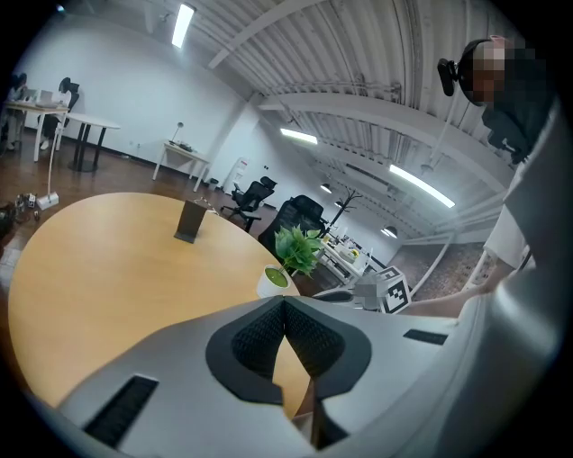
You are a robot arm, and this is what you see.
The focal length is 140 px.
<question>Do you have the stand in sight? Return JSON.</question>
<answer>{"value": true}</answer>
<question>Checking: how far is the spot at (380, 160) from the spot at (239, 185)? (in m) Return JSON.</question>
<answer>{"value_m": 4.34}</answer>
